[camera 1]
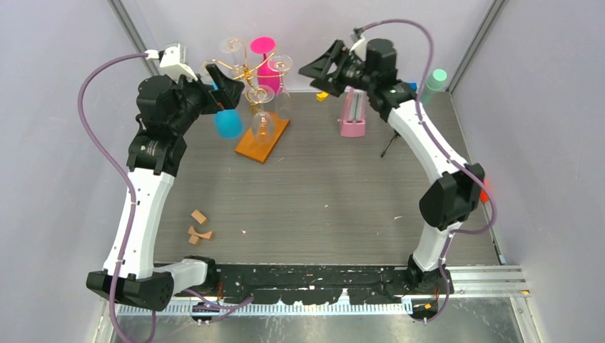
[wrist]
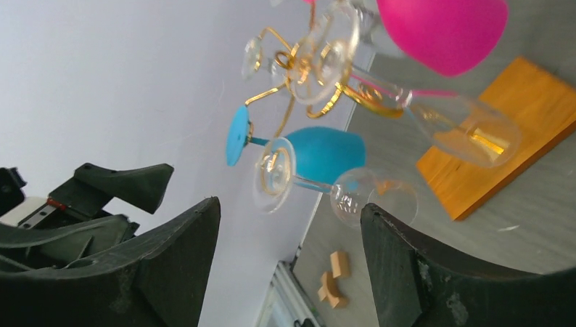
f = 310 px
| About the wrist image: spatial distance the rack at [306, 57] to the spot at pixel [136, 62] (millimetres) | 507 |
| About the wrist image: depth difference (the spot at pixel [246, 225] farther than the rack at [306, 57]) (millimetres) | 596 |
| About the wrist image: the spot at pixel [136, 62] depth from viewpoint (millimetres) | 624 |
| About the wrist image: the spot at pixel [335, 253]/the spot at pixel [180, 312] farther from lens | spot at pixel [335, 253] |
